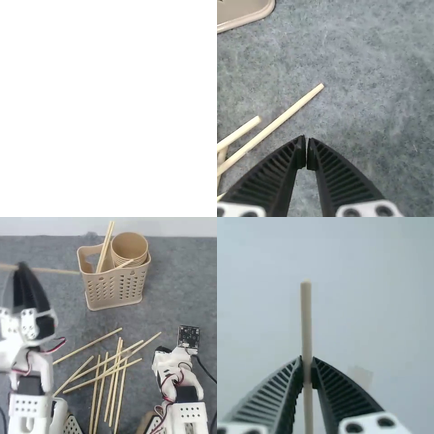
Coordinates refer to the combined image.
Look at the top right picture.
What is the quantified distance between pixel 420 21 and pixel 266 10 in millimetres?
146

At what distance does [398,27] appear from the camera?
183 millimetres

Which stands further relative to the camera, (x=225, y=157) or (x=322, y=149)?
(x=225, y=157)

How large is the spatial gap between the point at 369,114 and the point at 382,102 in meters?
0.014

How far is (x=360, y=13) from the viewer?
0.633ft

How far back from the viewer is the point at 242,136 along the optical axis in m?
0.165

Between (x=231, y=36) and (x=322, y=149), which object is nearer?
(x=322, y=149)

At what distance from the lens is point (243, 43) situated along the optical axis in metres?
0.199

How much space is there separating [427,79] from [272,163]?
5.24 inches

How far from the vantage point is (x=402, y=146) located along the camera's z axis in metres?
0.149

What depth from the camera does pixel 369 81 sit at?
16.9 cm

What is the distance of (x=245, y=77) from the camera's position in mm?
185

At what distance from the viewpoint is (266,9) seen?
0.205m

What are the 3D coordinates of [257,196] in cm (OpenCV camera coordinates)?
(-2.7, 3.5, 8.1)

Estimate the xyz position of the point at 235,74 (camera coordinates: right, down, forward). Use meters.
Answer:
(-0.083, -0.032, 0.188)

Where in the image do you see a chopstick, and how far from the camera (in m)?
[270, 126], 0.162 m

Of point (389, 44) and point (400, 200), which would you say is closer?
point (400, 200)

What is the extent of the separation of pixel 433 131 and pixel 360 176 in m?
0.085
